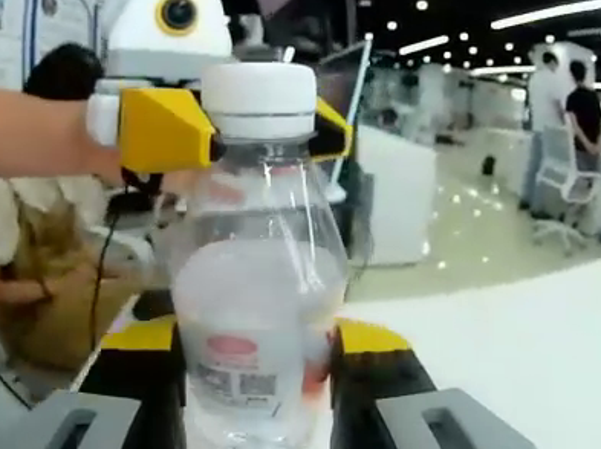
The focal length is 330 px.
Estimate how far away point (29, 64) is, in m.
1.517
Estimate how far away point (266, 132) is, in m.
0.079
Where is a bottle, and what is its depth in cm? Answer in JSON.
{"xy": [256, 258], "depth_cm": 8.0}
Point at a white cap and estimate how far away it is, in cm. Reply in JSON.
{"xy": [259, 101], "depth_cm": 7.7}
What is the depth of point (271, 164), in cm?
8.1
